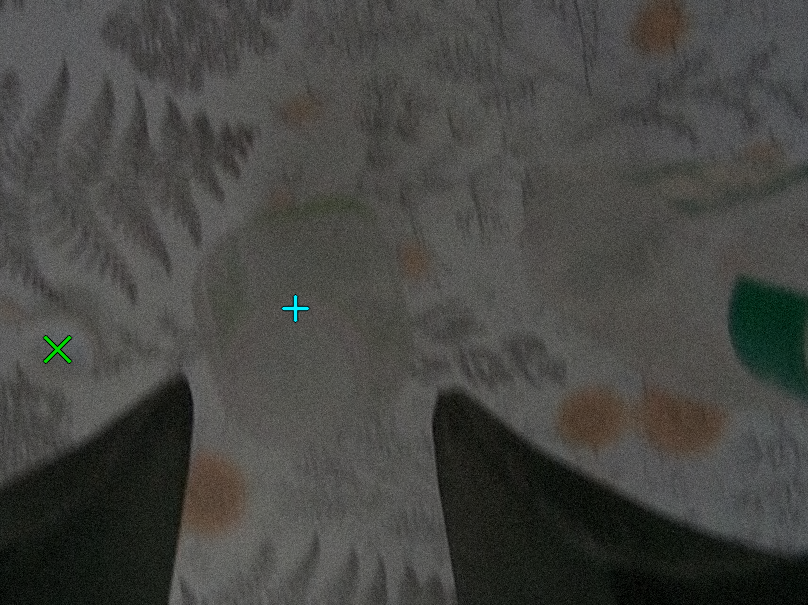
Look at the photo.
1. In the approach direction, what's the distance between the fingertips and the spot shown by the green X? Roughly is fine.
11 cm.
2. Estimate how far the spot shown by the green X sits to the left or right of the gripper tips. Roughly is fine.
Left 11 cm.
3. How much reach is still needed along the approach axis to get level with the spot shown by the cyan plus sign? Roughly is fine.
2 cm.
